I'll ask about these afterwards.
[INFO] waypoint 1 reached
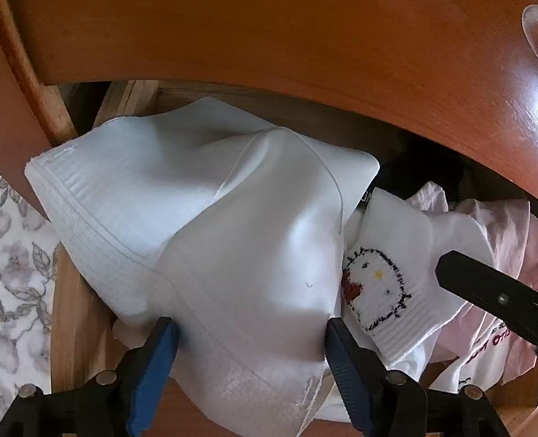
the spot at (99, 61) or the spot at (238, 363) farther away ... The spot at (238, 363).
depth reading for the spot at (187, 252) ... 3.8 inches.
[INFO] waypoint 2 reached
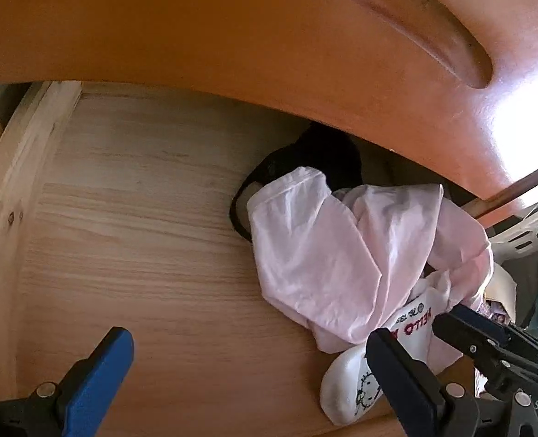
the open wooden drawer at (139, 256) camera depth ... 6.5 inches.
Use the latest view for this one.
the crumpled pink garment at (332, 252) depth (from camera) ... 6.9 inches.
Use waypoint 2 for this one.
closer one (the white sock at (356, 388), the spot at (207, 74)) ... The spot at (207, 74).
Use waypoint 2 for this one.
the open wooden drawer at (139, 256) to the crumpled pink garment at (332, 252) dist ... 4.9 inches.
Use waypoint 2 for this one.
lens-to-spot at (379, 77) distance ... 4.1 inches.
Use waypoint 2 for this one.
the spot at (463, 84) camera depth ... 4.0 inches.
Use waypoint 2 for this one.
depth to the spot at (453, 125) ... 5.0 inches.
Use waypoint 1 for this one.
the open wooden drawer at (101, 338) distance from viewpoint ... 3.8 inches.
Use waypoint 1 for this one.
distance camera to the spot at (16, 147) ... 3.0 inches.
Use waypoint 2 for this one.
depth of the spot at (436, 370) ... 7.5 inches.
